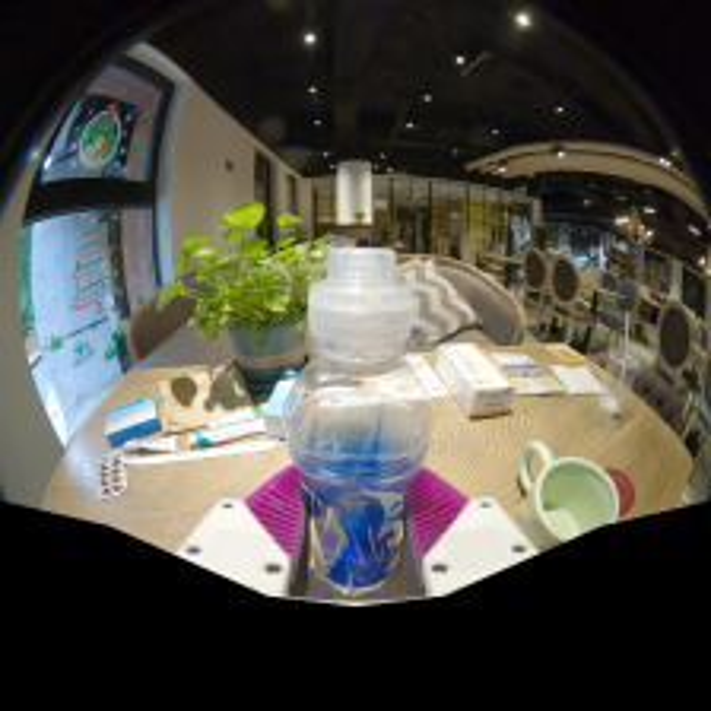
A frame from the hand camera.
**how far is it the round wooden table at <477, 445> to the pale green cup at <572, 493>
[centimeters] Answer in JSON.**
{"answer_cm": 15.6}

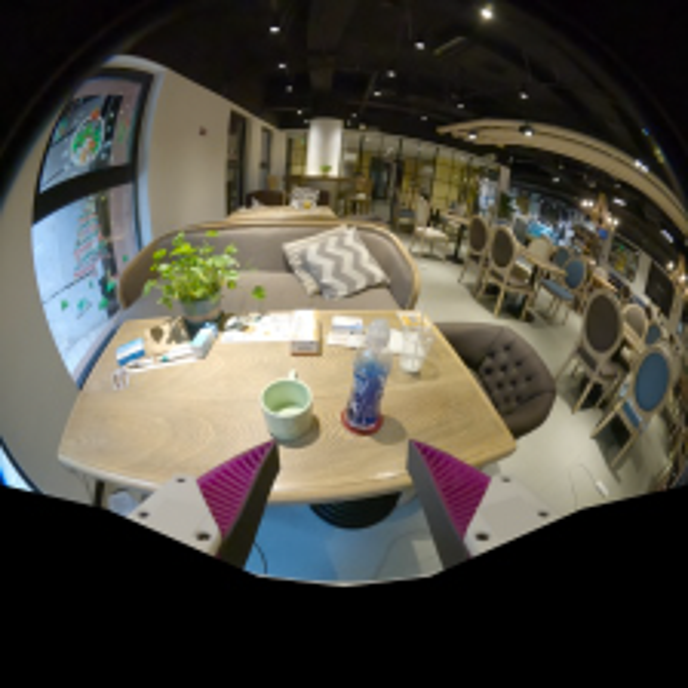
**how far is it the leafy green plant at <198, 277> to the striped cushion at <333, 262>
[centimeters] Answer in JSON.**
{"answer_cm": 95.4}

